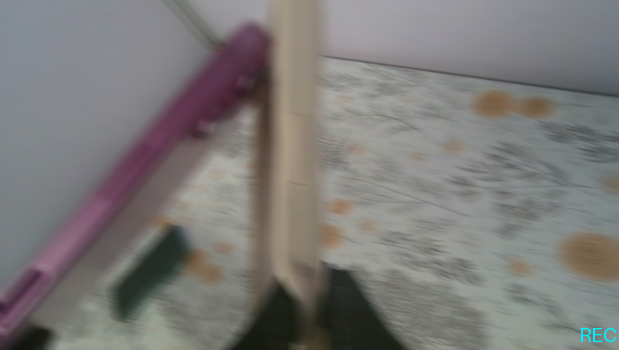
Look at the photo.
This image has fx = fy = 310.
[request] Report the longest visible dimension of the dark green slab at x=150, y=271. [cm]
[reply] I'd guess 15.3 centimeters.
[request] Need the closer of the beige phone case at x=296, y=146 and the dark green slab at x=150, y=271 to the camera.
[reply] Should be the beige phone case.
